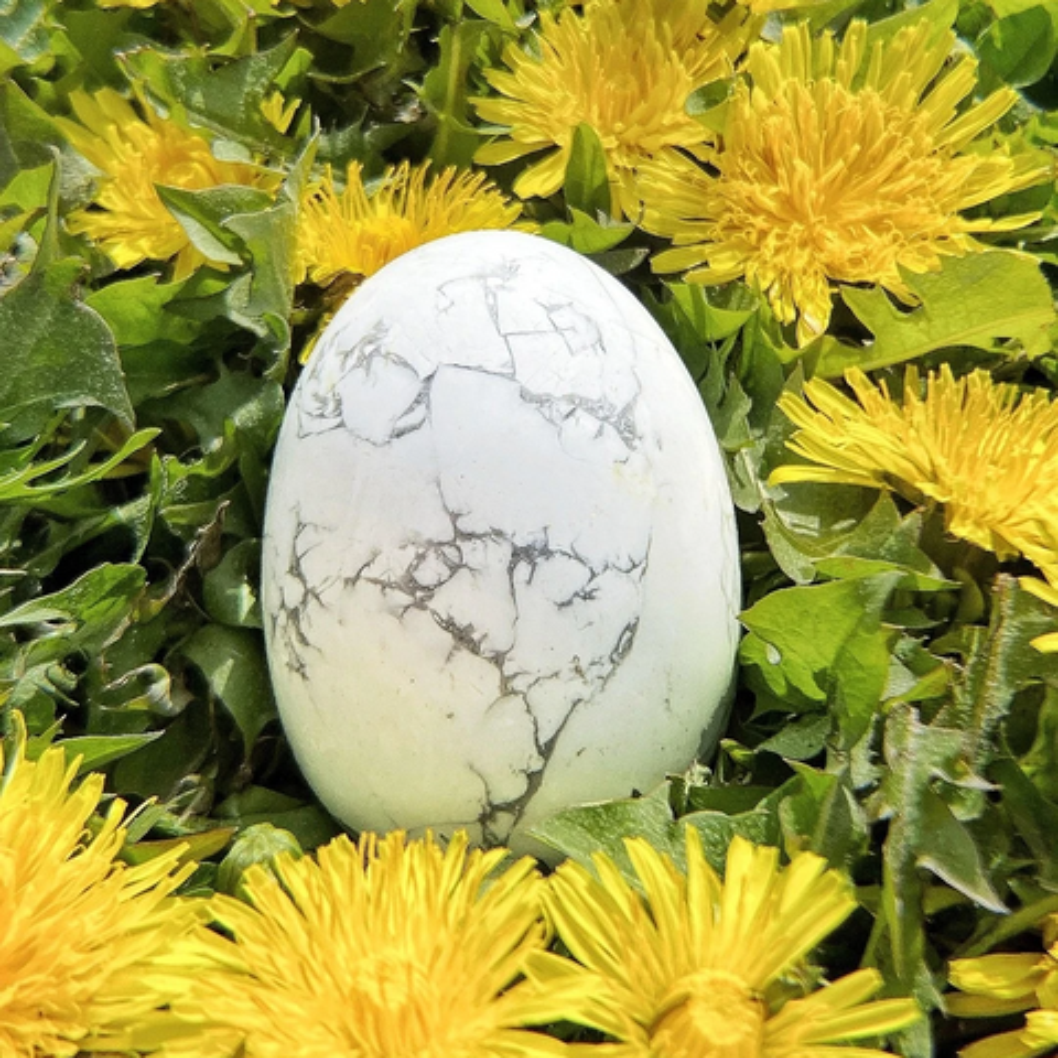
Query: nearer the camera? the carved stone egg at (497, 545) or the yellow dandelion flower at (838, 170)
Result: The carved stone egg
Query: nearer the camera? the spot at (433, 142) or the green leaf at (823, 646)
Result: The green leaf at (823, 646)
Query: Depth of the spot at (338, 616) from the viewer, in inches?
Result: ~8.1 in
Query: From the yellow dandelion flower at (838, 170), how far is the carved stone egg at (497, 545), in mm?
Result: ~68 mm
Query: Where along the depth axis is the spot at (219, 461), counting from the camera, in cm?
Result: ~23.1 cm
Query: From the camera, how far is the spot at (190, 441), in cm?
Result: ~24.7 cm
